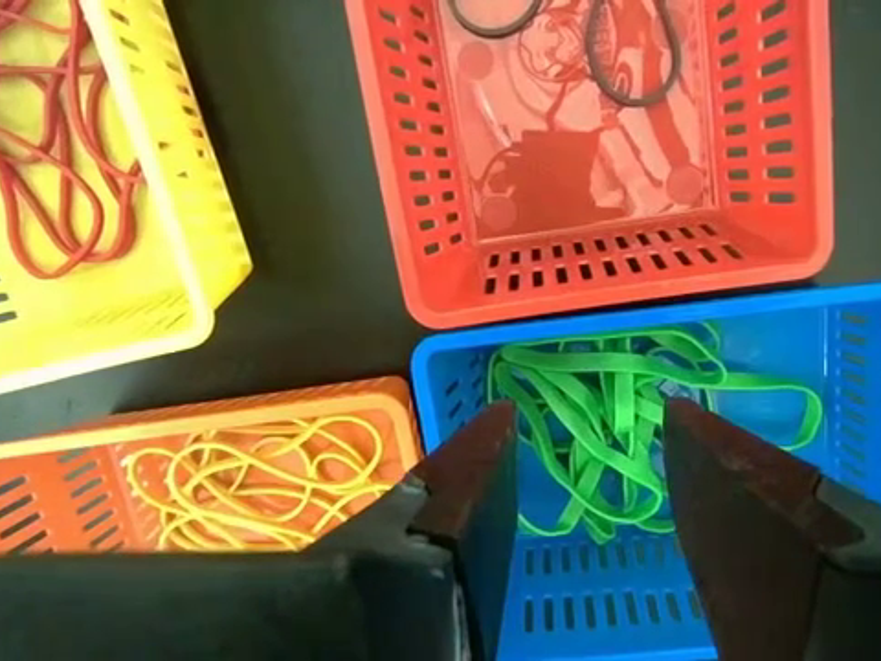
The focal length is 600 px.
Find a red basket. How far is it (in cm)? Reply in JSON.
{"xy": [573, 202], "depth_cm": 20.6}
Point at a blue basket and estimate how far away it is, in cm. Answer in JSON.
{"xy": [876, 342], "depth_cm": 19.2}
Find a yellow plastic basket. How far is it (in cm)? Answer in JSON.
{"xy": [32, 331], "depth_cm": 21.5}
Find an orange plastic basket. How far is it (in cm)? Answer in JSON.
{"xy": [35, 494], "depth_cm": 20.7}
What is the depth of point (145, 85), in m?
0.160
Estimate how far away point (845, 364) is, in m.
0.210
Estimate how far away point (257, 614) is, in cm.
3.5
